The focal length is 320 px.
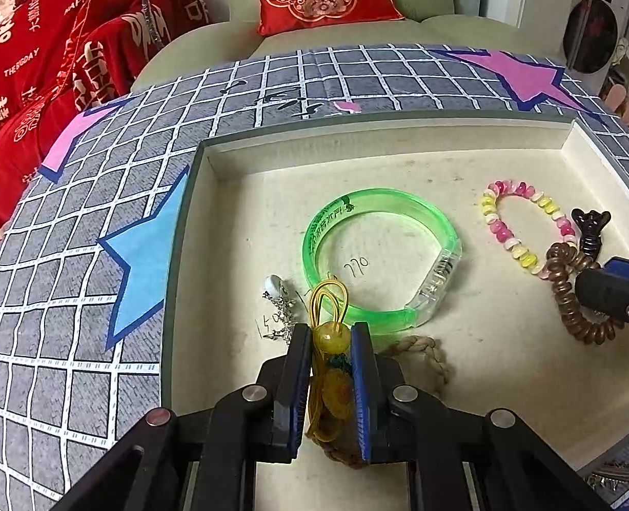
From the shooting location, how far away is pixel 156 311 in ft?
0.516

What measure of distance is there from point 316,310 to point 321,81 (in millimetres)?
242

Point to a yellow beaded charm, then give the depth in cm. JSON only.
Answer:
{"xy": [329, 339], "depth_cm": 10.7}

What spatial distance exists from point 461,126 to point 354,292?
137 millimetres

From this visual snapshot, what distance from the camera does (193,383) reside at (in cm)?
11.8

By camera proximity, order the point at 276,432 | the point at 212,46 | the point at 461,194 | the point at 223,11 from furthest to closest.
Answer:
1. the point at 223,11
2. the point at 212,46
3. the point at 461,194
4. the point at 276,432

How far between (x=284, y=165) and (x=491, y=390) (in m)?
0.176

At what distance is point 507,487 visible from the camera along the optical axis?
0.039 meters

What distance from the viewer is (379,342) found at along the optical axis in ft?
0.425

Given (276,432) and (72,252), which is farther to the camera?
(72,252)

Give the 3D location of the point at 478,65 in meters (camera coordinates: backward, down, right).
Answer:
(-0.296, -0.232, 0.196)

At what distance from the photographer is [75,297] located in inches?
6.55

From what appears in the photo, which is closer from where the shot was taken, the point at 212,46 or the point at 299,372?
the point at 299,372

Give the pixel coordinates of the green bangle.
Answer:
(380,254)

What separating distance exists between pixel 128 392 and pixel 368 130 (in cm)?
20.6

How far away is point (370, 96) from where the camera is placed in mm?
254

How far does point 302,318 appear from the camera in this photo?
144 mm

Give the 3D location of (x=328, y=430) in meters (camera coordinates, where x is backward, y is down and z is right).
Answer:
(-0.109, 0.067, 0.005)

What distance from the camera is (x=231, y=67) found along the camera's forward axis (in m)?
0.331
